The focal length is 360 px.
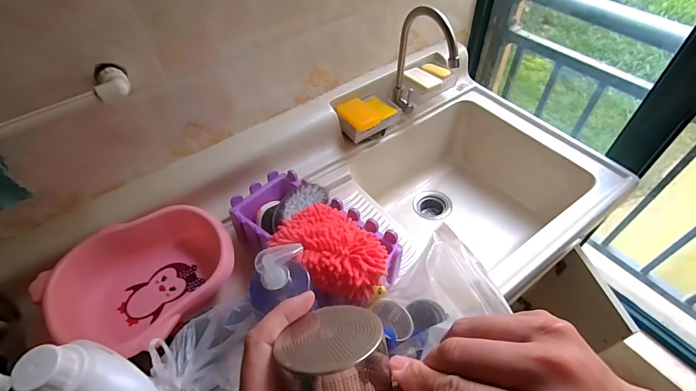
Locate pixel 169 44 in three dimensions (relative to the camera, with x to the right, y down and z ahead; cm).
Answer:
(-30.9, -26.2, 61.8)

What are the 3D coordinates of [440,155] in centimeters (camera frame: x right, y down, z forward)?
(29.7, -12.7, 114.2)

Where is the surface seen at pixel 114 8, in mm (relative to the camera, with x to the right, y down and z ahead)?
(-355, -284, 543)

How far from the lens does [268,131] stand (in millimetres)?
824

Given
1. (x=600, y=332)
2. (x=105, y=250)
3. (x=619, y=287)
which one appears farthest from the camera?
(x=619, y=287)

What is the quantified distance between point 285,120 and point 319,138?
0.304 ft

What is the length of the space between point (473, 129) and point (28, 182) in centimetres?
104.3

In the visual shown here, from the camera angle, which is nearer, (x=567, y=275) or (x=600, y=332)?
(x=600, y=332)

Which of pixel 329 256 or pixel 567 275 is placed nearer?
pixel 329 256

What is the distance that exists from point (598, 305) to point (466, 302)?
0.608m

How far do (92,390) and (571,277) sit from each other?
113.4cm

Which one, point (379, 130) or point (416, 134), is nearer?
point (379, 130)

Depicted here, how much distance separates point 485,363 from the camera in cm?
18.1

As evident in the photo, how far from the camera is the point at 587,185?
832mm

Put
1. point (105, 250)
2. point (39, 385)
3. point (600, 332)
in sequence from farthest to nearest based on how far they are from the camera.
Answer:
point (600, 332), point (105, 250), point (39, 385)

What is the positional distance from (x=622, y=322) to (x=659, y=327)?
348 millimetres

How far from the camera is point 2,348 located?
61.3 cm

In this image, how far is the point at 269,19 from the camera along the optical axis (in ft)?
2.329

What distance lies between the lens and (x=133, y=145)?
70.0cm

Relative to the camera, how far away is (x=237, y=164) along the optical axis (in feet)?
2.624

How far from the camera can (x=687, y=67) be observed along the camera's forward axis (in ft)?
2.449

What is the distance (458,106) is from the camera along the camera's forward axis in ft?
3.528

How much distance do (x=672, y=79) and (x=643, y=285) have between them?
2.285 feet
